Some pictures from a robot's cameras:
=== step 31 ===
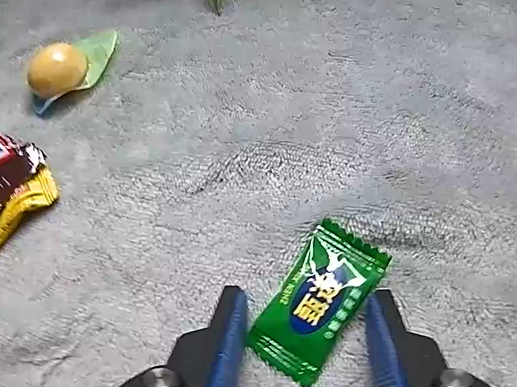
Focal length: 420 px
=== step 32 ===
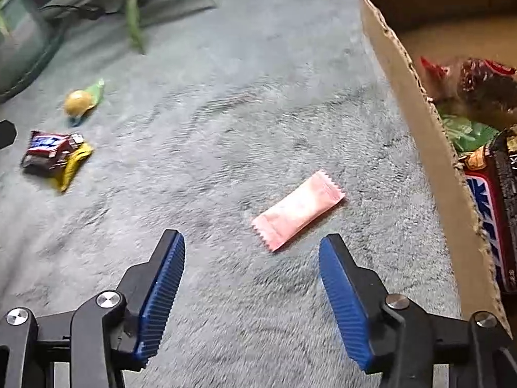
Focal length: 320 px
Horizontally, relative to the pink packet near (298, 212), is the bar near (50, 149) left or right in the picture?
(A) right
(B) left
(B)
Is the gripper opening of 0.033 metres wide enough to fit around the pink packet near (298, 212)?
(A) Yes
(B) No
(A)
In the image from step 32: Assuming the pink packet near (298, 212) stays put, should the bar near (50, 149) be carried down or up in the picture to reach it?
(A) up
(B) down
(B)
